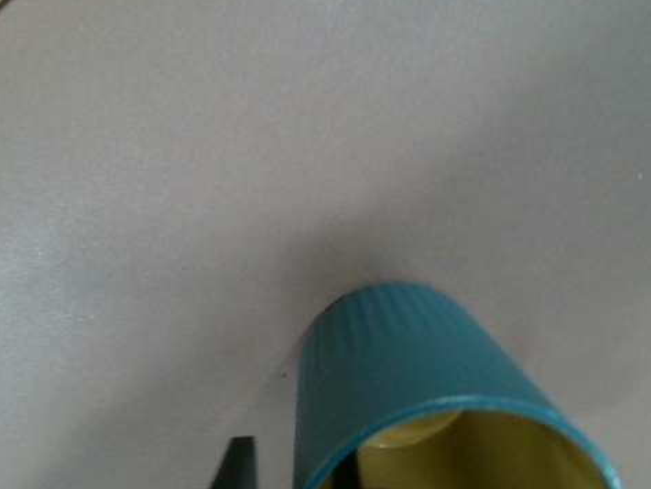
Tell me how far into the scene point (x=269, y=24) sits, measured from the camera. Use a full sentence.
The camera depth at point (x=269, y=24) is 0.182 m.
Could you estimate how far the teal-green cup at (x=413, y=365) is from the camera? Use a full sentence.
In this image, the depth of the teal-green cup at (x=413, y=365) is roughly 0.133 m.
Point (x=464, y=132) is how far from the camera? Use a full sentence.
From the viewpoint of this photo, point (x=464, y=132) is 0.192 m away.
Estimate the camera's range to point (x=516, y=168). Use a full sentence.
Along the camera's viewing axis, point (x=516, y=168) is 0.196 m out.
